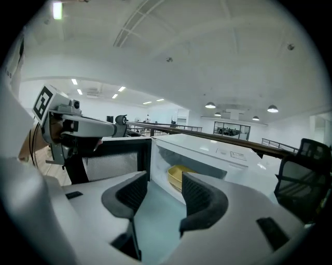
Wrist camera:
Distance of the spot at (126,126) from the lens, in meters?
It's 1.066 meters away.
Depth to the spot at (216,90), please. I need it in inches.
About 140.9 inches from the camera.
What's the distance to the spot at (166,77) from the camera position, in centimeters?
Its depth is about 278.9 centimeters.
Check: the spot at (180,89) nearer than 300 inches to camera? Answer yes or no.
yes
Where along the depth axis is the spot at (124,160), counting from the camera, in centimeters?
It's roughly 28.6 centimeters from the lens.
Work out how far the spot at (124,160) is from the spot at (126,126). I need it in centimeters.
Around 90.0 centimeters.
